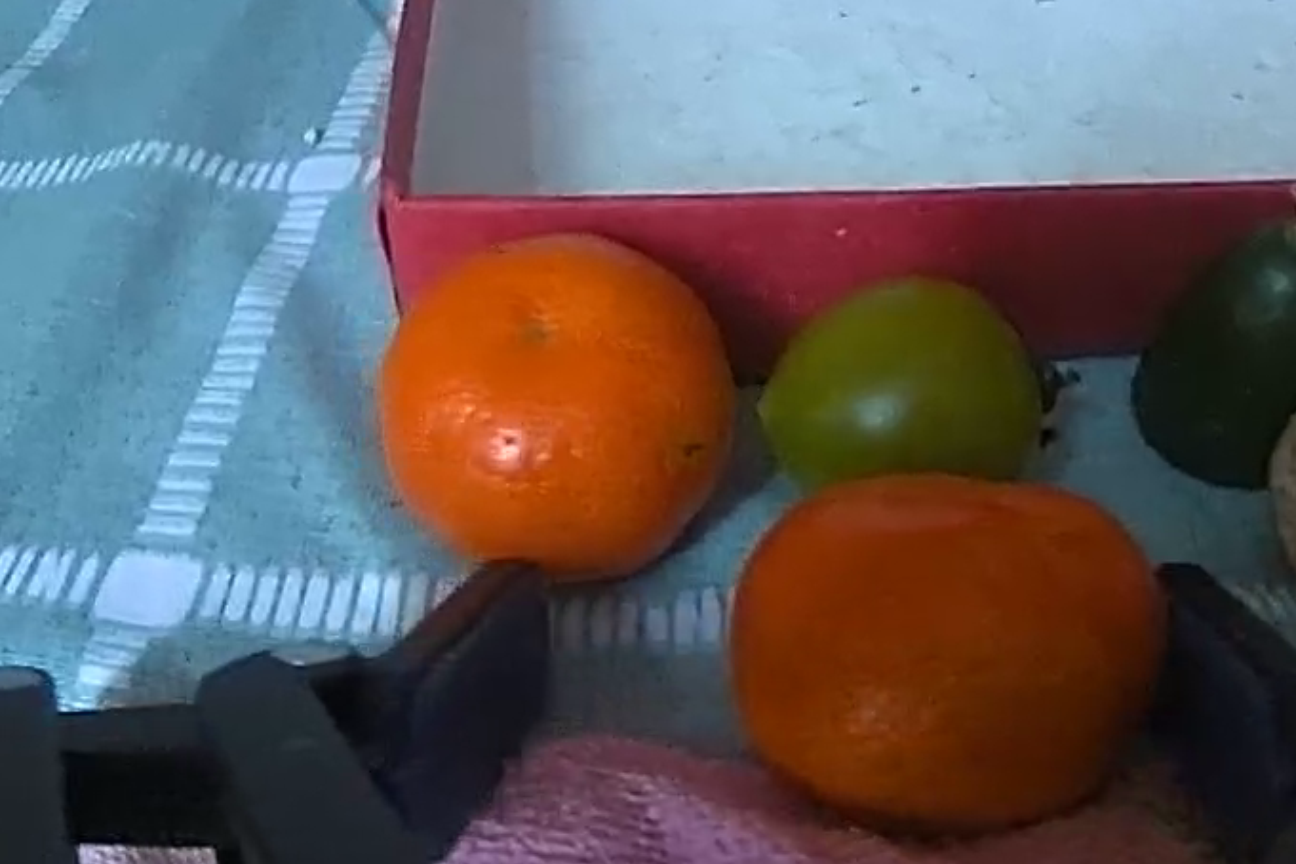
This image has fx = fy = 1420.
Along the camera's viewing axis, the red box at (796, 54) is 12 in out.
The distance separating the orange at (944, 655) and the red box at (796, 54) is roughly 7 in.
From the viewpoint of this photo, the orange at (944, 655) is 5 in away.
